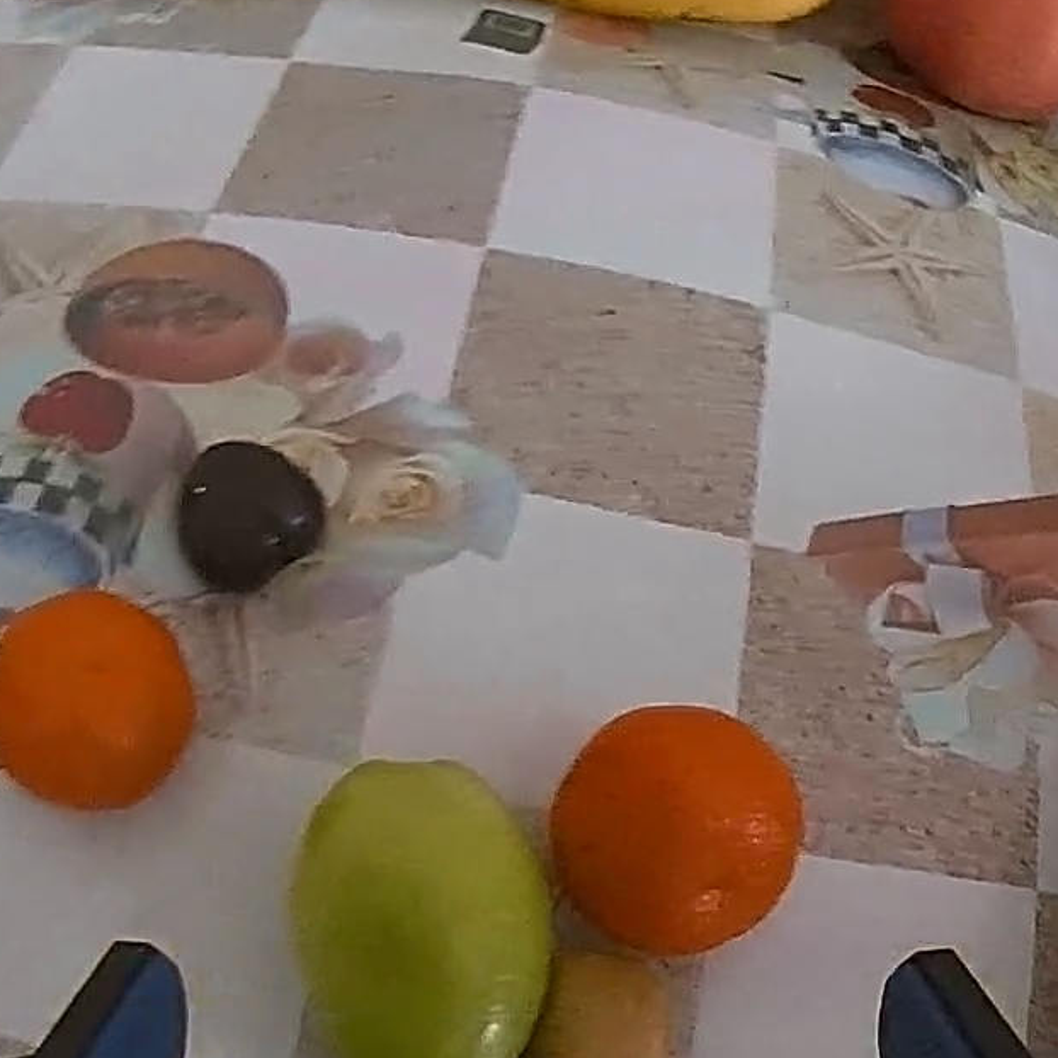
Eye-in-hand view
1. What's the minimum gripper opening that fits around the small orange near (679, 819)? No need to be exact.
Approximately 4 centimeters
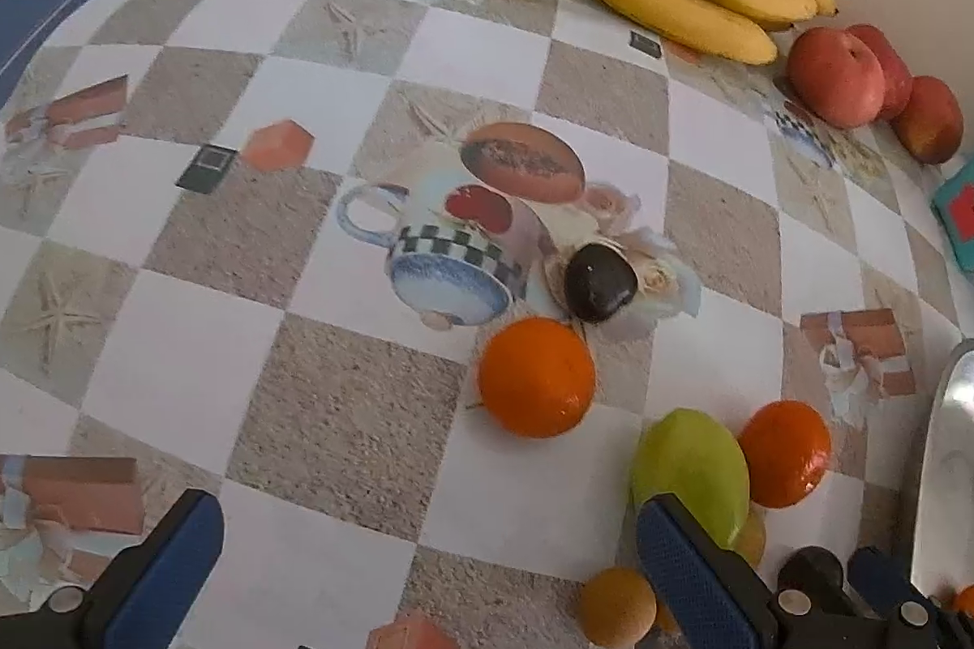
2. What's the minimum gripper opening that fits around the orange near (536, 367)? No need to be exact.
Approximately 4 centimeters
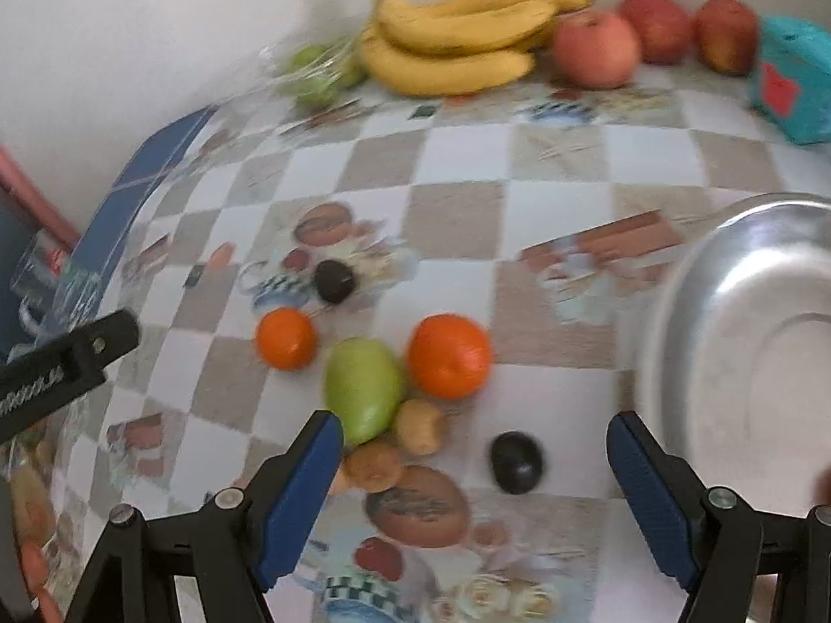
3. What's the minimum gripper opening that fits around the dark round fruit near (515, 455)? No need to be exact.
Approximately 2 centimeters
